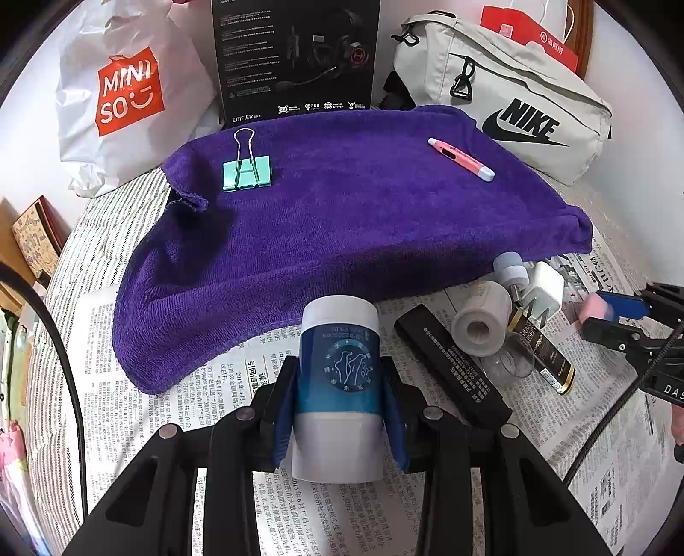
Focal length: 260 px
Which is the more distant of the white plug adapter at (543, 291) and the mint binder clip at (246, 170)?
The mint binder clip.

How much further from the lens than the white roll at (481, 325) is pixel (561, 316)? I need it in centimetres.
Around 2.8 centimetres.

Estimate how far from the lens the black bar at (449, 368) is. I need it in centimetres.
Around 11.6 centimetres.

